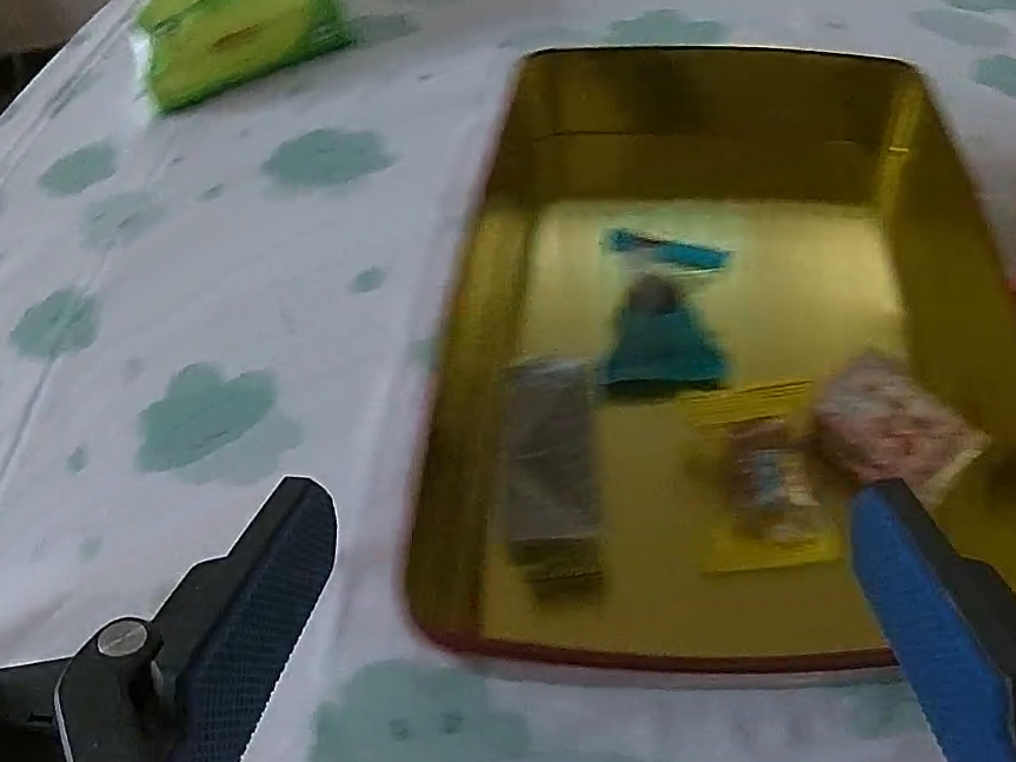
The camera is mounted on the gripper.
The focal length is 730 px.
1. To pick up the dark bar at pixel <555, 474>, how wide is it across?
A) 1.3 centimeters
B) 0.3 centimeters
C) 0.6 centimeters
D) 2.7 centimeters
D) 2.7 centimeters
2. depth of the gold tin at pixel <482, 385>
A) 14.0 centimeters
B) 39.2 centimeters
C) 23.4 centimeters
C) 23.4 centimeters
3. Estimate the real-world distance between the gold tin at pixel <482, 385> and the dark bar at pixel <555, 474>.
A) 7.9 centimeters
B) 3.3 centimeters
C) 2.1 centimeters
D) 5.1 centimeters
D) 5.1 centimeters
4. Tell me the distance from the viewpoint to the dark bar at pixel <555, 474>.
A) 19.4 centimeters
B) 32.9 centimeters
A) 19.4 centimeters
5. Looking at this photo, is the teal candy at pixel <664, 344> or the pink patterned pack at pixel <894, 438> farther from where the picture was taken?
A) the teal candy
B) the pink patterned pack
A) the teal candy
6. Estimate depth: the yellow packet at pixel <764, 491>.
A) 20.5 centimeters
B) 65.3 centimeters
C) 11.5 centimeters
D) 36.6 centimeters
A) 20.5 centimeters
